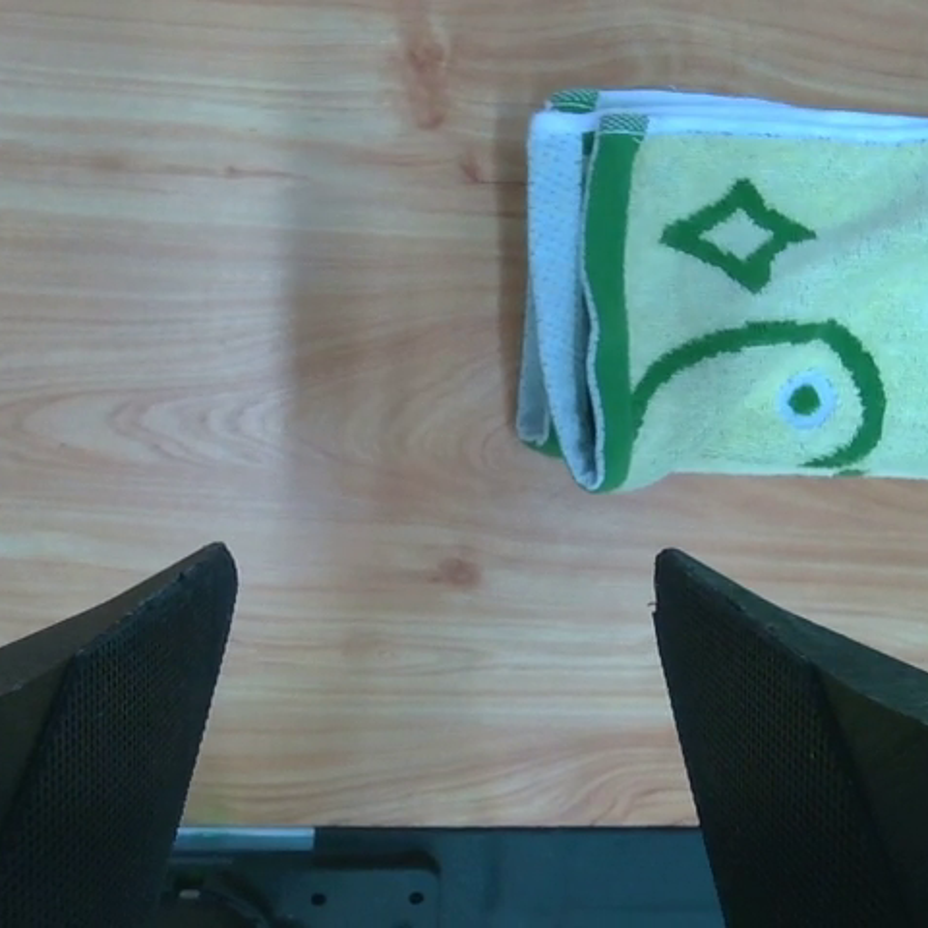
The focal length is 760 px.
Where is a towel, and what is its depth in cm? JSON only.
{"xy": [776, 289], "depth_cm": 23.3}
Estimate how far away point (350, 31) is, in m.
0.23
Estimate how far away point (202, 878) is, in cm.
29.9
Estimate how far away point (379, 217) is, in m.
0.25
